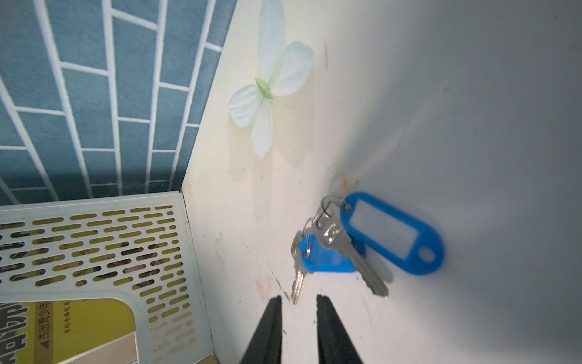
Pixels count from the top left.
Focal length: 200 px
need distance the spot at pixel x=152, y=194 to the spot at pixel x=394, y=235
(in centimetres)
approximately 39.2 cm
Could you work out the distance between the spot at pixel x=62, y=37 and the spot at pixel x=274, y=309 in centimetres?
approximately 28.7 cm
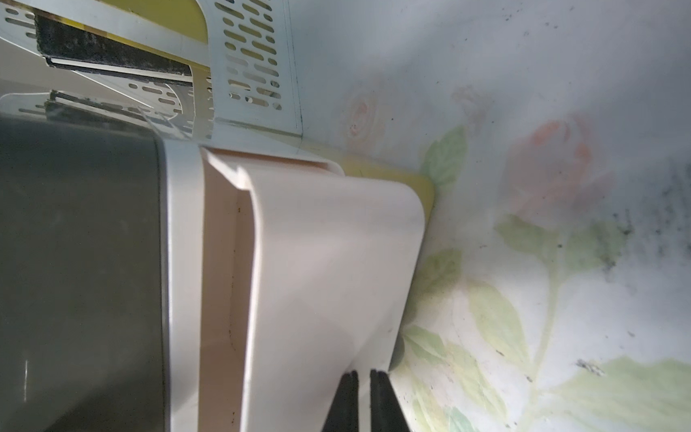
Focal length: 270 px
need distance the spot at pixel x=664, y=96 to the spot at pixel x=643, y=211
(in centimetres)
approximately 4.1 cm
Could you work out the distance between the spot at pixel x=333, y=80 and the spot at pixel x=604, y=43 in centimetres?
approximately 20.2 cm
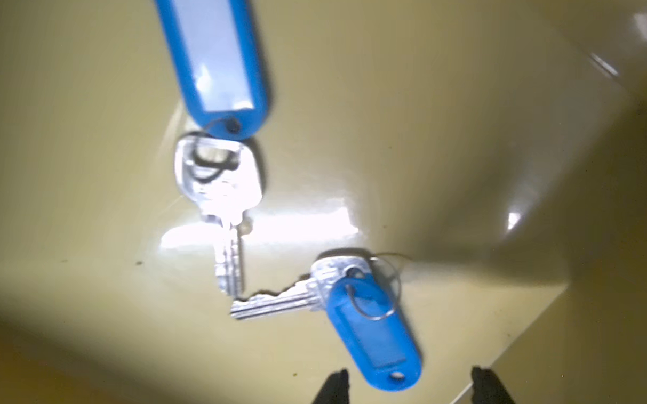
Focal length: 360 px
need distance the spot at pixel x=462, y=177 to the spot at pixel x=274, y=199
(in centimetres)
approximately 5.9 cm
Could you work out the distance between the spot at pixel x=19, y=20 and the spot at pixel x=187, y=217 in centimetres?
approximately 6.3 cm
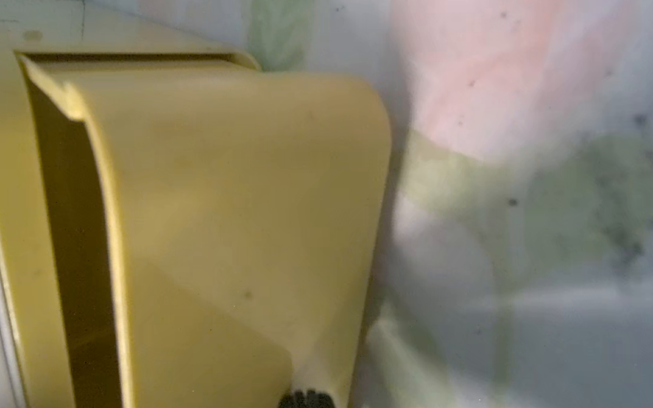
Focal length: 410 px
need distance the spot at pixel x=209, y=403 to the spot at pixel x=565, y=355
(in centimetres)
approximately 6.7 cm
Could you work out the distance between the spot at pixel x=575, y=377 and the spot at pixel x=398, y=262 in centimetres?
approximately 4.0 cm
